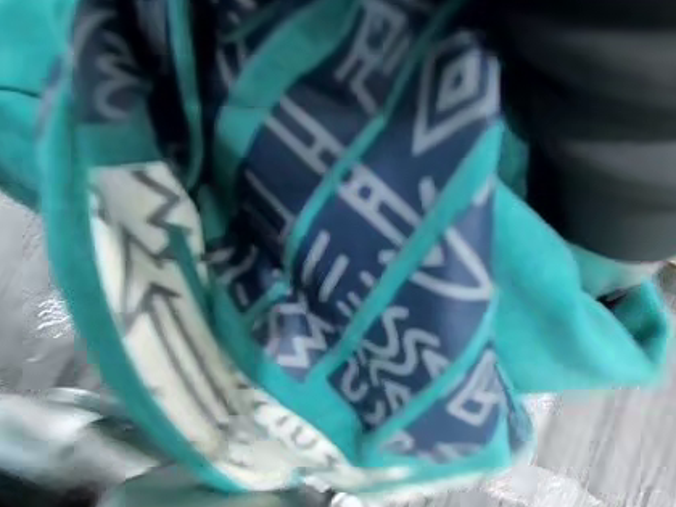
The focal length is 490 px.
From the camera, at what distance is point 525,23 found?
0.060 m

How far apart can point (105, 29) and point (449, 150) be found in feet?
0.166

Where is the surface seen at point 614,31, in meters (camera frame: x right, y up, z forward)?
(0.033, 0.027, 0.055)

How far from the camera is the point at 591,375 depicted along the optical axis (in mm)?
96

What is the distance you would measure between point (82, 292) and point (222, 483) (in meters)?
0.058

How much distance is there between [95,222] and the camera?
83 mm

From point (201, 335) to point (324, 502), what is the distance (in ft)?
0.301

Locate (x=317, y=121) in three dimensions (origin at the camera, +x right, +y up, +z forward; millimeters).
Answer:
(-3, 21, 77)

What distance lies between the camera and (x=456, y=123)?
2.78 inches

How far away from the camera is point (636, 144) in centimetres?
6.6

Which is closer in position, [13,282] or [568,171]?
[568,171]

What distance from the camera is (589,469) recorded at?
2.372 feet

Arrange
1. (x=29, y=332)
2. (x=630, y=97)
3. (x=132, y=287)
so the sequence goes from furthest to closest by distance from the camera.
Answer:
1. (x=29, y=332)
2. (x=132, y=287)
3. (x=630, y=97)

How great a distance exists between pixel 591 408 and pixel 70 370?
73.0 cm

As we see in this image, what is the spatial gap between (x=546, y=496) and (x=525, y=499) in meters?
0.036

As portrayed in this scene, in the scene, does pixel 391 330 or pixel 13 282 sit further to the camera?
pixel 13 282

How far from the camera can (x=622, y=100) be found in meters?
0.061

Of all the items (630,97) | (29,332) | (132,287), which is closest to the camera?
(630,97)

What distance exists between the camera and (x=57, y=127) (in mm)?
76

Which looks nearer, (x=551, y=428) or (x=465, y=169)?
(x=465, y=169)

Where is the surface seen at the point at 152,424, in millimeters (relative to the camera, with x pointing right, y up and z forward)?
(-40, -37, 112)

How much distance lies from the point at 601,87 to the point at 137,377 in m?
0.096

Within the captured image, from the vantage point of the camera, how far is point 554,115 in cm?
6.7
